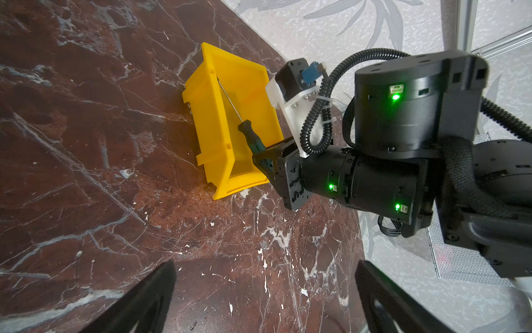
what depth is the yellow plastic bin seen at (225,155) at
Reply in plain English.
Its depth is about 223 millimeters.
